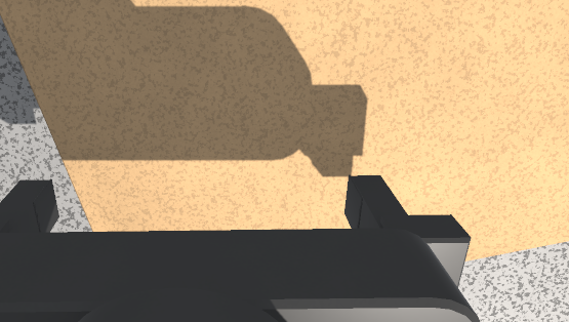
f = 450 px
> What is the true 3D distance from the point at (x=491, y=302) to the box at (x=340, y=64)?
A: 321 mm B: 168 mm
B
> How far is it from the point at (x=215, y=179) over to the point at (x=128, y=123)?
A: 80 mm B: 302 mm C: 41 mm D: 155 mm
C
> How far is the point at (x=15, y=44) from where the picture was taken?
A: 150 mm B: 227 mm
A
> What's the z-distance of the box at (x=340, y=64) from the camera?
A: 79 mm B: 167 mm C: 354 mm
B
